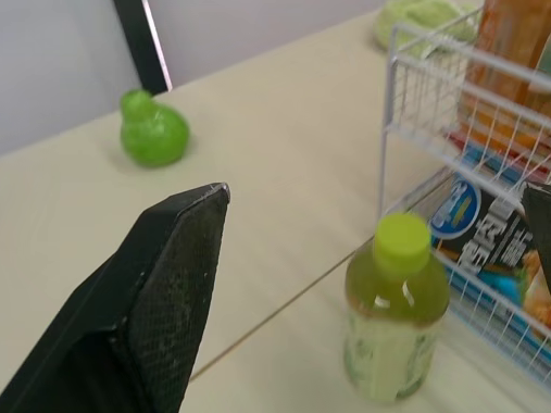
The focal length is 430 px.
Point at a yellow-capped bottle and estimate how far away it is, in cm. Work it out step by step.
Position in the image: (397, 285)
Edges: (348, 307), (445, 308)
Size in pixels = sqrt((445 - 348)^2 + (308 - 307)^2) = 97 px
Physical size: about 5.5 cm
Depth = focal length * physical size / size in pixels = 430 * 5.5 / 97 = 24.4 cm
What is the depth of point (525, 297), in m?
0.30
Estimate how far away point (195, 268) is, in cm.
7.8
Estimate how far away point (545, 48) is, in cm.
23.6
